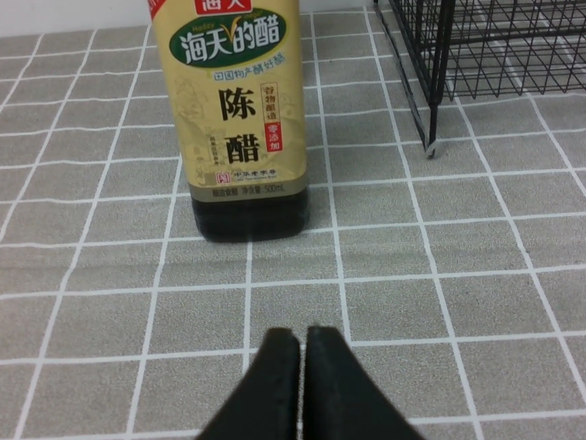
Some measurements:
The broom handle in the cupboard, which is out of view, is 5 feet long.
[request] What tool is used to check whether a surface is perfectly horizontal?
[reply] A spirit level
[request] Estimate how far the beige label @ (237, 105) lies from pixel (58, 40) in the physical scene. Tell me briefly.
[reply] Best guess: 34.2 centimeters.
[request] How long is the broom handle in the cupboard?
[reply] The broom handle is 5 feet long.
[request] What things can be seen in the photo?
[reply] A bottle with a yellowish label, a black wire mesh structure, a tiled surface and a dark, blurry gripper part are in view.
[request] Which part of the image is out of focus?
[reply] The dark part at the bottom edge
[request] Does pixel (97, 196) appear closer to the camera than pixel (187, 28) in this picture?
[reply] No
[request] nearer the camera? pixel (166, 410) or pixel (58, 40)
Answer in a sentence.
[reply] That's pixel (166, 410).
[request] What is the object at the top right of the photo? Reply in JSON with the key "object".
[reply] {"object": "black wire mesh rack"}
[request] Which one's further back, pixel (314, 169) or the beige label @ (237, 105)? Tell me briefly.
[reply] Looks like pixel (314, 169).
